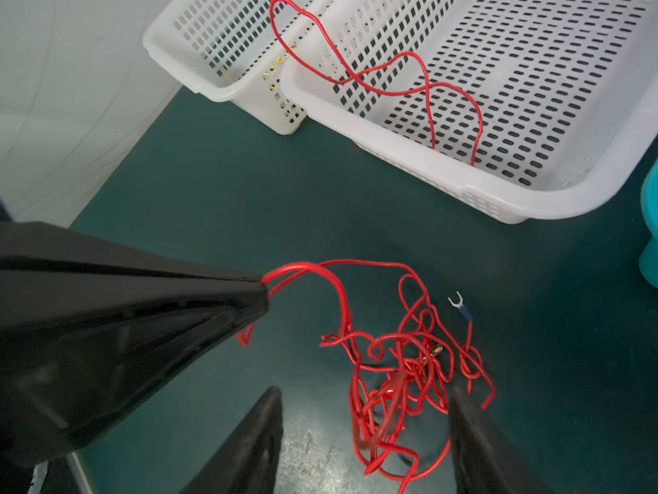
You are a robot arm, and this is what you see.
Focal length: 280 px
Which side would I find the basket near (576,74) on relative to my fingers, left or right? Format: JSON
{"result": "right"}
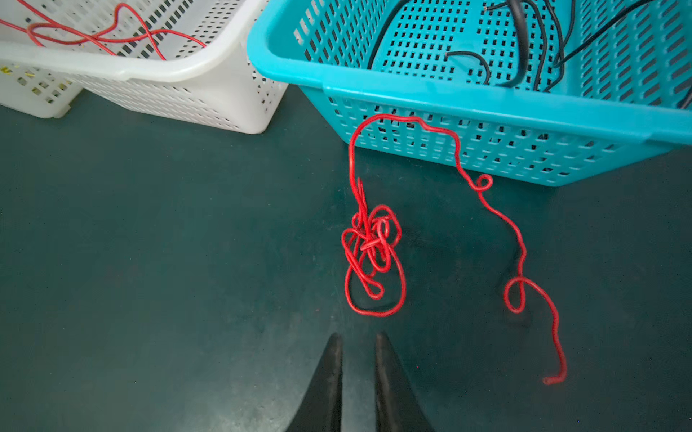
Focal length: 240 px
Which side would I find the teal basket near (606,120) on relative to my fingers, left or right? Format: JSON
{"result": "right"}
